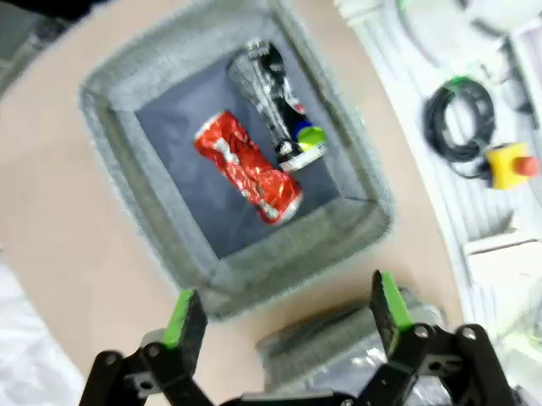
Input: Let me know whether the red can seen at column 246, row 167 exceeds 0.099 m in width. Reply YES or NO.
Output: NO
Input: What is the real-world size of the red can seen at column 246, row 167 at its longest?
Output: 0.12 m
